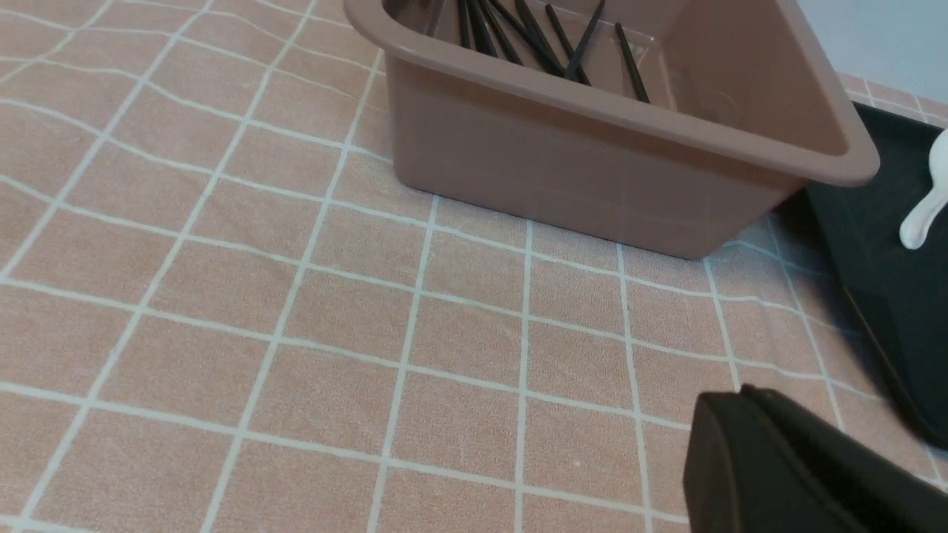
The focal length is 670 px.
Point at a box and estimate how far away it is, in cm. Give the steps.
Position in the image: (577, 162)
Opposite edges: (392, 129), (865, 129)
Apparent span = 865 - 392 = 473 px
Physical span ≈ 20.8 cm
Depth = focal length · physical span / apparent span = 670 · 20.8 / 473 = 29.5 cm
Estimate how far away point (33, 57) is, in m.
0.31
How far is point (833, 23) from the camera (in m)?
0.54
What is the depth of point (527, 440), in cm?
24.5
